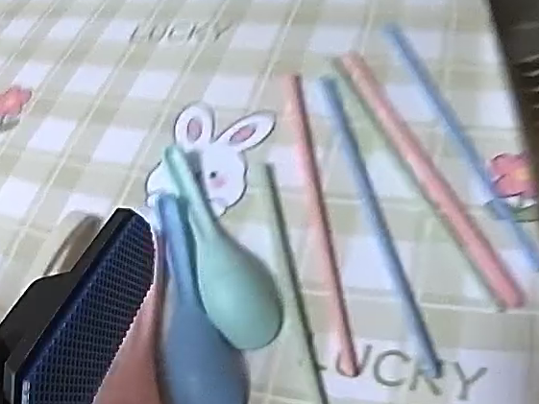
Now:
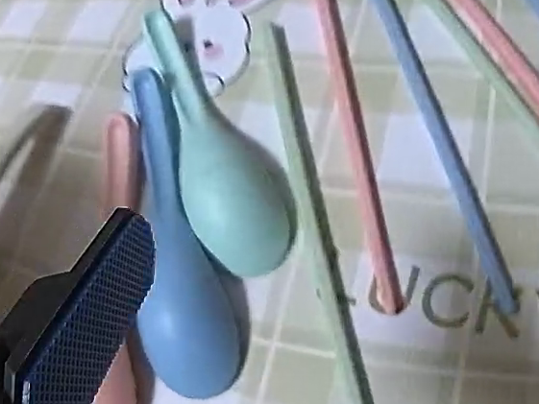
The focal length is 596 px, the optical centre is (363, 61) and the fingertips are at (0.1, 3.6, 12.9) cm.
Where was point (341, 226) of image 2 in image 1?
[315, 316]
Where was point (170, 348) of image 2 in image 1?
[193, 398]
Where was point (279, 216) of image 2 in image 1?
[271, 306]
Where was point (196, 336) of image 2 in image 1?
[212, 389]
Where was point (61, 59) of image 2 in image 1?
[90, 176]
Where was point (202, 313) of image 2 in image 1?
[215, 373]
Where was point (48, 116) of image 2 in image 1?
[84, 223]
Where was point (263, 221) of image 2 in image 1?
[259, 309]
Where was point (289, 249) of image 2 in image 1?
[278, 330]
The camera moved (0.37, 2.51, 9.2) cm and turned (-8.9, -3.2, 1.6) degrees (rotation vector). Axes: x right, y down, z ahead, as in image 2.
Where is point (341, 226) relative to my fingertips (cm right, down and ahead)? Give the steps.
In image 1: (315, 316)
Lens distortion: too large to triangulate
Depth ≈ 21.9 cm
Right of the camera ≈ -0.8 cm
Down from the camera ≈ 6.3 cm
From the fingertips = (right, down, depth) − fingertips = (-0.8, 6.3, 21.9) − (0.1, 3.6, 12.9) = (-0.9, 2.7, 9.0) cm
Between the fingers? no
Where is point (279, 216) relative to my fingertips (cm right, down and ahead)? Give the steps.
In image 1: (271, 306)
Lens distortion: too large to triangulate
Depth ≈ 21.7 cm
Right of the camera ≈ -3.2 cm
Down from the camera ≈ 5.8 cm
From the fingertips = (right, down, depth) − fingertips = (-3.2, 5.8, 21.7) − (0.1, 3.6, 12.9) = (-3.3, 2.2, 8.8) cm
Between the fingers? no
